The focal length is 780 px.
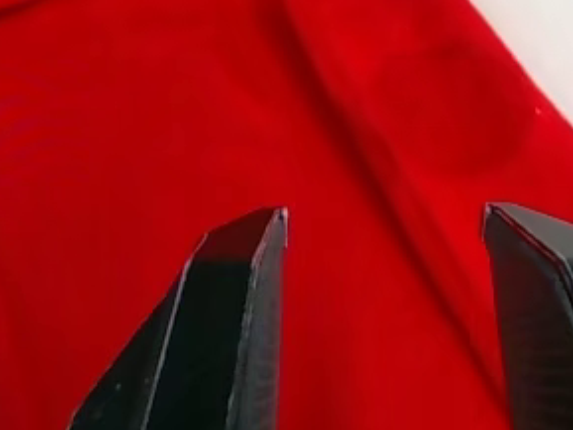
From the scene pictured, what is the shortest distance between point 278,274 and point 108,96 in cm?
13.8

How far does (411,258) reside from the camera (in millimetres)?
183

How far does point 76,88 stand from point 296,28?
0.06 metres

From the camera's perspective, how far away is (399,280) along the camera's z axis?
0.591ft

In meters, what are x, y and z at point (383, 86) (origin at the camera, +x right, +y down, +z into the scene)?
(0.027, -0.036, 0.213)

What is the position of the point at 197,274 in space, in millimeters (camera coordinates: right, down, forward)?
(-8, 6, 76)

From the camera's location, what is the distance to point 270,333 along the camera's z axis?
0.08 meters

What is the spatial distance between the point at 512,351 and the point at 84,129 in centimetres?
15.0

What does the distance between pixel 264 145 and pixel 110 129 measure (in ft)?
0.14

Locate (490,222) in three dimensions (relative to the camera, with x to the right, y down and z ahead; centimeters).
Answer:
(2.6, 0.1, 9.6)

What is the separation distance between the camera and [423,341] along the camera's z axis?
0.17m

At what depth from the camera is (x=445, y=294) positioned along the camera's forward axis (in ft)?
0.58

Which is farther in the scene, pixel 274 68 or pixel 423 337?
pixel 274 68

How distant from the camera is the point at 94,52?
0.745 ft

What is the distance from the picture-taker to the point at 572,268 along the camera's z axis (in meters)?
0.07

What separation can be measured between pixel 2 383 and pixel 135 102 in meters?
0.08

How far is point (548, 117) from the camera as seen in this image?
20.2 cm

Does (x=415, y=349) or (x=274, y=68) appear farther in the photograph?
(x=274, y=68)

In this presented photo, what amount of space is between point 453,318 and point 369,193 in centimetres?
3.9

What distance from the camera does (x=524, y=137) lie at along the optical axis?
0.20 meters
